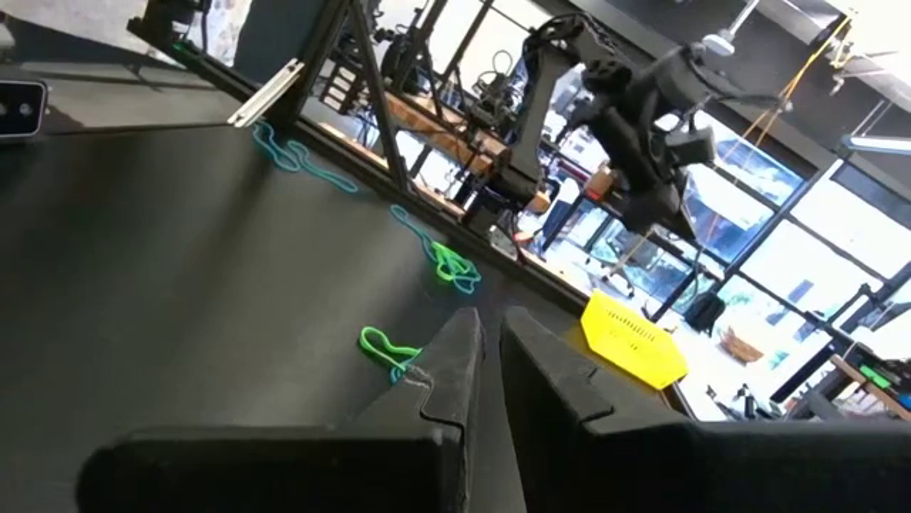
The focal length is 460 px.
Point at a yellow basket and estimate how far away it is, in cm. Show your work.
Position in the image: (628, 339)
Endpoints: (584, 313), (684, 375)
Size in the image = √((684 - 584)² + (375 - 313)²) = 118 px
Actual size ≈ 16.2 cm
Depth = focal length · actual size / size in the image = 460 · 16.2 / 118 = 63.2 cm
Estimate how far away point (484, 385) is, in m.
0.425
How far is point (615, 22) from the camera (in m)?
3.292
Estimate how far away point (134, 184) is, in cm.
38.0
